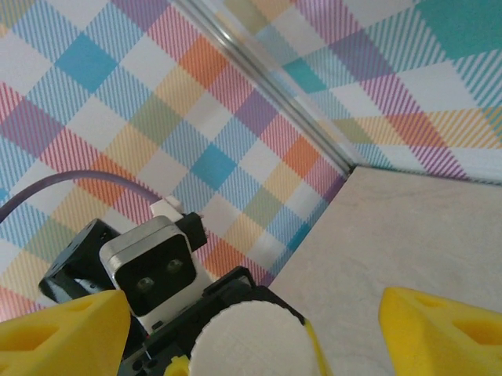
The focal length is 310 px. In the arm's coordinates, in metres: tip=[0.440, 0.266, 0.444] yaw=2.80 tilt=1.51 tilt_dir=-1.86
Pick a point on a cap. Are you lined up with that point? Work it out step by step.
Cap: pixel (251, 345)
Where the gripper would land if lowered straight down: (291, 332)
Gap right in the image ≈ -0.012 m
Gap up in the image ≈ -0.001 m
Image right, in the arm's axes = (cos(yaw), sin(yaw)) = (cos(2.80), sin(2.80)) = (-0.942, 0.335)
Image up, in the arm's axes = (-sin(yaw), cos(yaw)) = (-0.335, -0.942)
Move = gap right × image right + gap up × image up = -0.012 × (-0.942, 0.335) + (-0.001) × (-0.335, -0.942) = (0.012, -0.003) m
New position = tip + move = (0.440, 0.266) + (0.012, -0.003) = (0.452, 0.263) m
Distance to move = √(0.012² + (-0.003)²) = 0.012 m
Lined up (within 0.02 m)? 0.012 < 0.02, so yes
